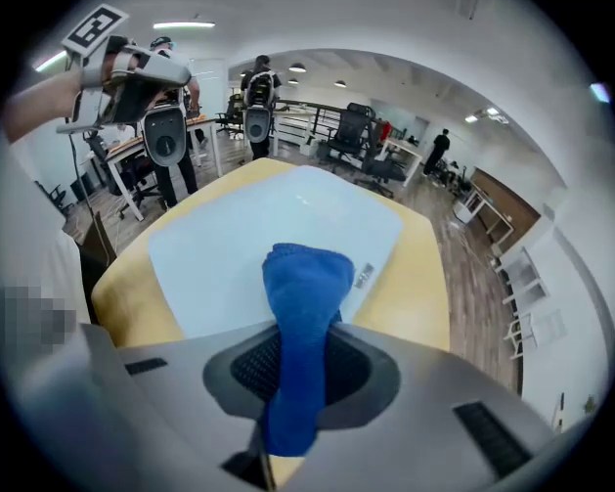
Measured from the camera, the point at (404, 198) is 228.0 cm away.
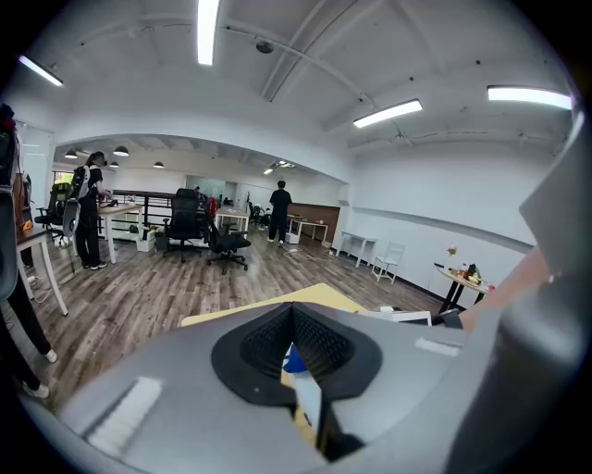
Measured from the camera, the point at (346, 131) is 307.6 cm away.
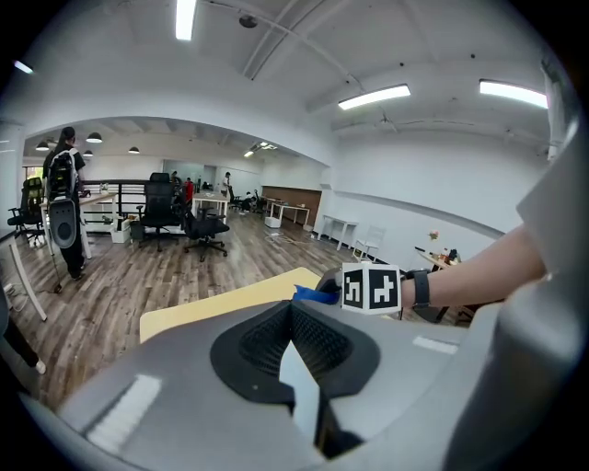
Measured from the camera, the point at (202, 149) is 447.0 cm away.
